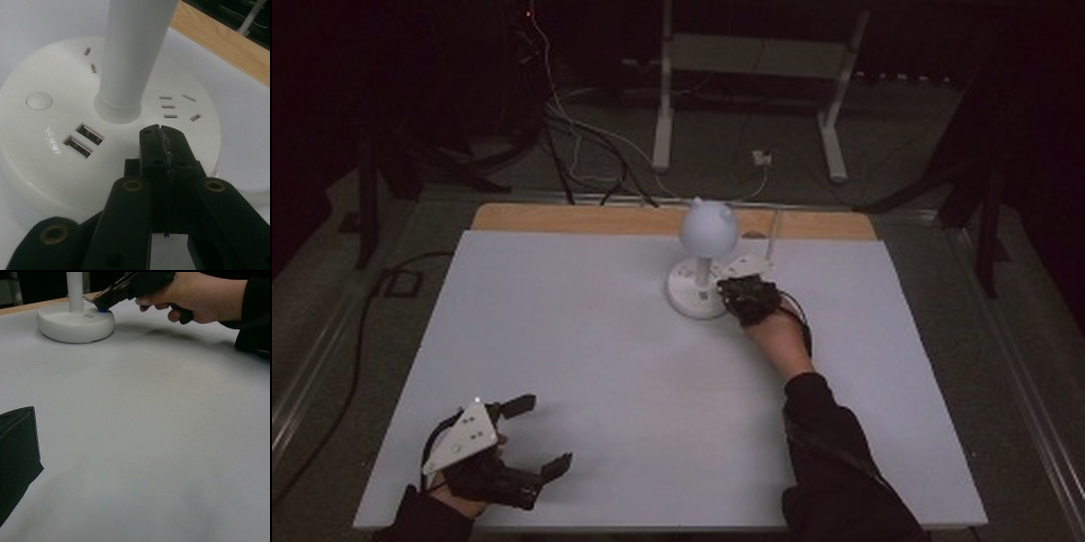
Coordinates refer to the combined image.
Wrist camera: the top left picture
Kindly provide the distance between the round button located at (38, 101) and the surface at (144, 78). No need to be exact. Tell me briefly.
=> My estimate is 53 millimeters.
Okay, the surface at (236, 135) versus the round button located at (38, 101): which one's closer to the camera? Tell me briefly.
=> The round button located at (38, 101) is closer to the camera.
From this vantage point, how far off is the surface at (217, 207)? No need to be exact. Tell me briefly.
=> About 61 millimeters.
